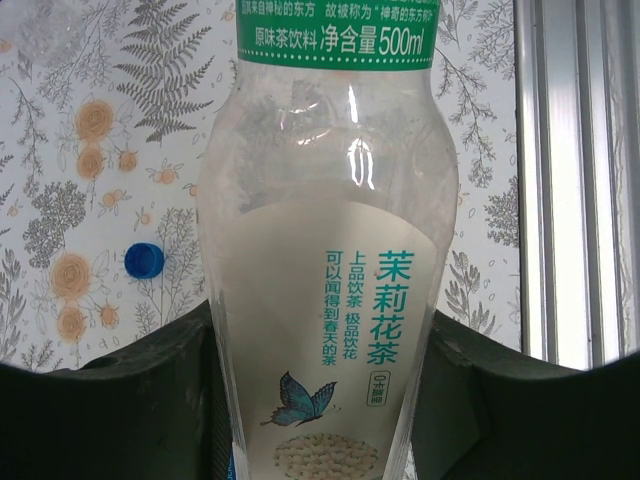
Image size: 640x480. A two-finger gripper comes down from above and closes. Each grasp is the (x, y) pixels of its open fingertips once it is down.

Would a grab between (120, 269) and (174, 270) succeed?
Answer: Yes

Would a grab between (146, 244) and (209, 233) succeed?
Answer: No

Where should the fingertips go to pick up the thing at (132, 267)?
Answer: [[143, 291], [152, 231]]

